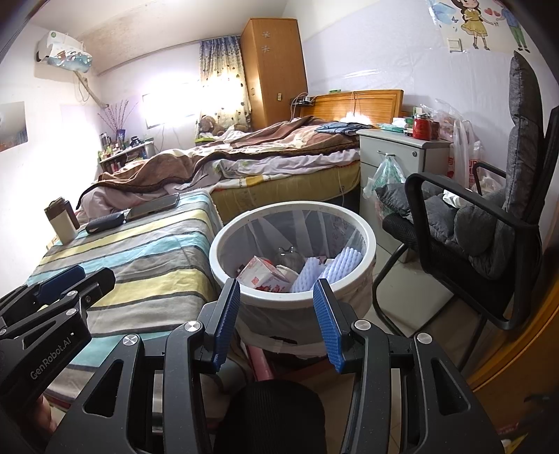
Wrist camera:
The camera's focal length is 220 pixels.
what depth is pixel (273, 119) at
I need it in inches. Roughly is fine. 83
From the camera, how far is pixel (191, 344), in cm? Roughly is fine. 7
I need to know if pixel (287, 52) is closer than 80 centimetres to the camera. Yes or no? No
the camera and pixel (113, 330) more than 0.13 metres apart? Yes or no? Yes
